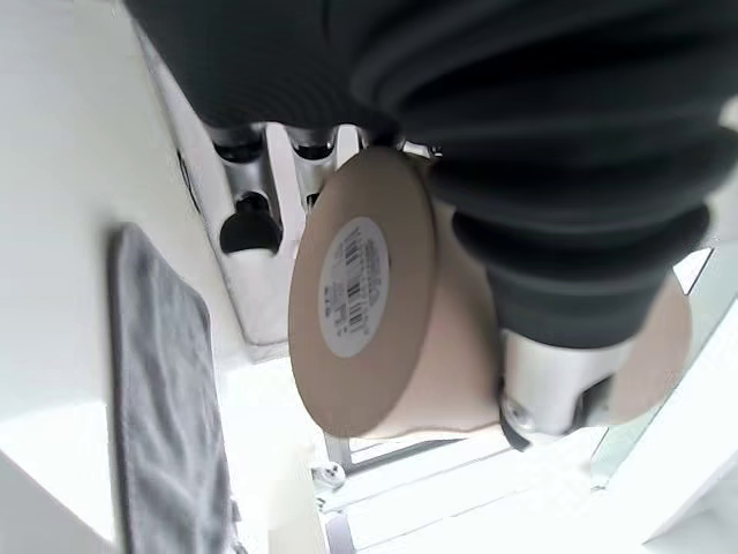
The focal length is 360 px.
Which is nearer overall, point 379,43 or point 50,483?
point 379,43

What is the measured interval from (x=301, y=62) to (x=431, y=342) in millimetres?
63

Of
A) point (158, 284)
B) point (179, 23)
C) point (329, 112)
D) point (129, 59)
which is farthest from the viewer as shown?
point (129, 59)

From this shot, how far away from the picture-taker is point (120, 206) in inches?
11.29

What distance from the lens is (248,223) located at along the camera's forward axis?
130 millimetres

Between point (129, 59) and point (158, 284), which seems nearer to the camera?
point (158, 284)

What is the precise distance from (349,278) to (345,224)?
19mm

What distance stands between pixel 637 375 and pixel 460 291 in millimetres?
68

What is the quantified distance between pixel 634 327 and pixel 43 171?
274mm

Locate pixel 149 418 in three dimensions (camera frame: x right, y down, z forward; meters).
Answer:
(-0.148, 0.082, 0.235)

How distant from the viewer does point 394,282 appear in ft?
0.296

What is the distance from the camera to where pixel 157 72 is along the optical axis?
1.688ft

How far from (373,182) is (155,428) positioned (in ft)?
0.762

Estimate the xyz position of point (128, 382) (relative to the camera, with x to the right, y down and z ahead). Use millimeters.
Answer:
(-153, 55, 223)

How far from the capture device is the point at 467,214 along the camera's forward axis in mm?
67

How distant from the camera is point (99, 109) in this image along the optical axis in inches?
11.75

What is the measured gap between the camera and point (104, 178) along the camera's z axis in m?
0.272

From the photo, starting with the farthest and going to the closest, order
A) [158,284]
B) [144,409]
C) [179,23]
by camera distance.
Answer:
1. [158,284]
2. [144,409]
3. [179,23]

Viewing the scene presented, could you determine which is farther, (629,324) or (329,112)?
(329,112)

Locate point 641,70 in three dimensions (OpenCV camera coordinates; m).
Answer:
(0.031, -0.026, 0.041)

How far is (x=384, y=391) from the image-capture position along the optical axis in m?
0.089

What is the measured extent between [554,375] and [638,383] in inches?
2.10

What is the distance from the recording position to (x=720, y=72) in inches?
1.59
